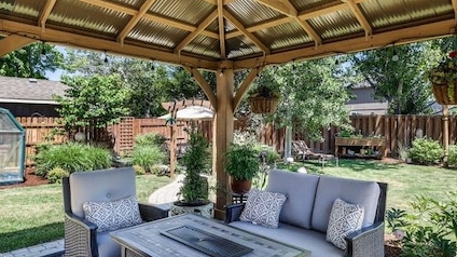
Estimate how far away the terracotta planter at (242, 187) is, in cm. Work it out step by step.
Edges: (230, 185), (251, 185)
Actual size ≈ 32.6 cm
Size in pixels = 251 - 230 = 21 px
Focal length ≈ 340 px
Distance from the camera = focal length * actual size / size in pixels = 340 * 32.6 / 21 = 527.8 cm
